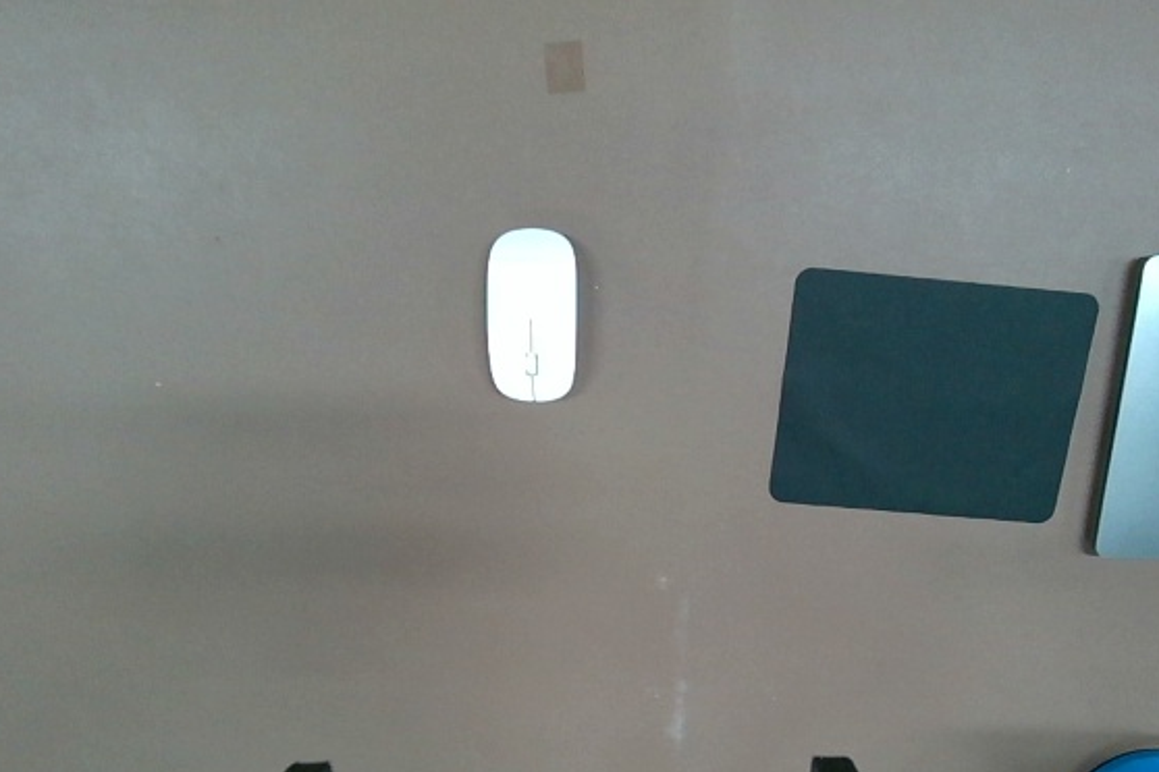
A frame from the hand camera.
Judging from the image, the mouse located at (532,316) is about 0.113 metres long.
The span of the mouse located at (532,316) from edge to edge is 0.060 metres.
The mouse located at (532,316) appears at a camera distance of 0.529 metres.
